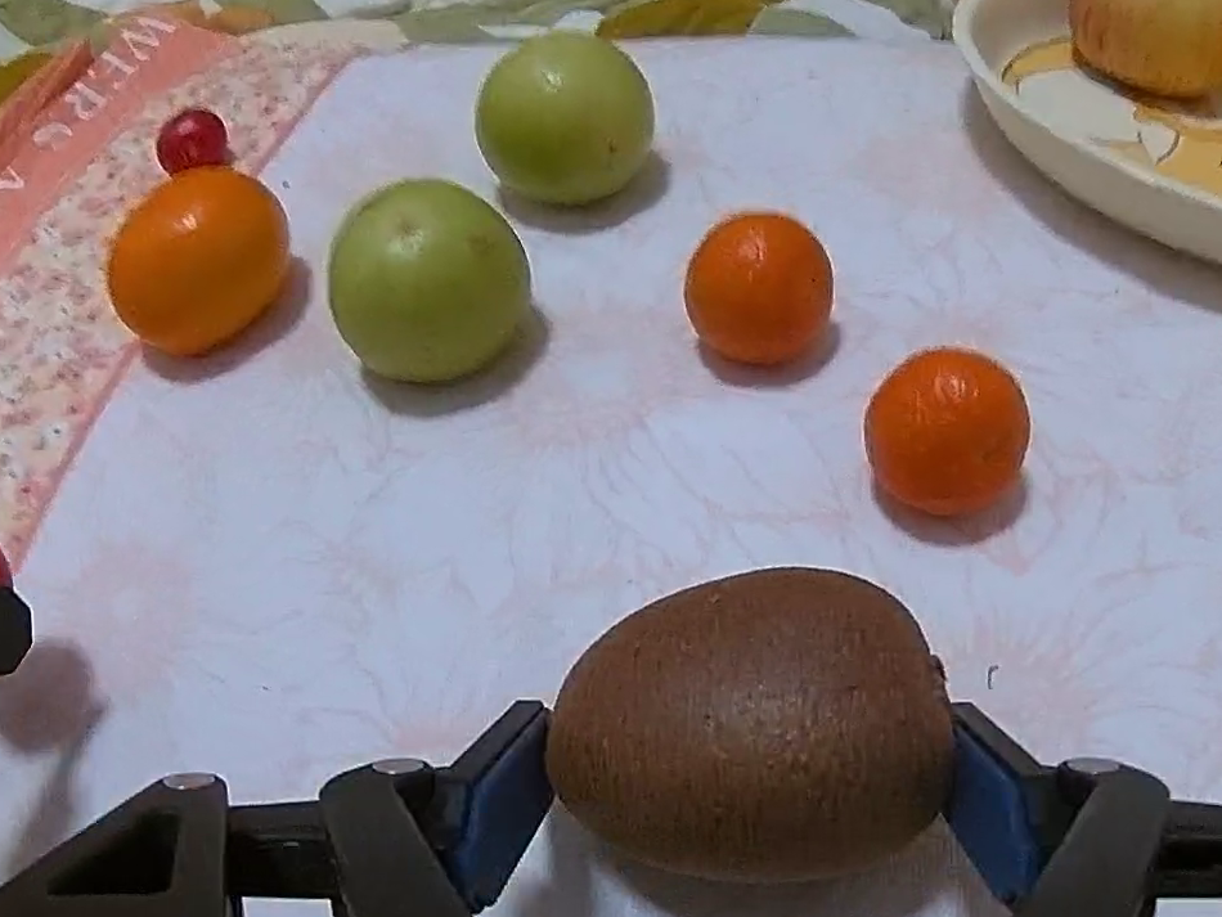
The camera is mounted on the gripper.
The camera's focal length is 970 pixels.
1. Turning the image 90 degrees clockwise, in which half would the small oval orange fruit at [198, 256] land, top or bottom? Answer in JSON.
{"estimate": "top"}
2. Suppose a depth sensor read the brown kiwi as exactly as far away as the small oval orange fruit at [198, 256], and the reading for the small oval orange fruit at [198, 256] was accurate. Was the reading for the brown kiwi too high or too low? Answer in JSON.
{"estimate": "too high"}
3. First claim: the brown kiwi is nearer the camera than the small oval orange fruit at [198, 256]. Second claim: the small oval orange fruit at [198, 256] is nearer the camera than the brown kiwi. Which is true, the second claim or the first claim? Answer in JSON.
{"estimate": "the first claim"}
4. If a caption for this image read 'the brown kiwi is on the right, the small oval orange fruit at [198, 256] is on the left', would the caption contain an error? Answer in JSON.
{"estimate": "no"}
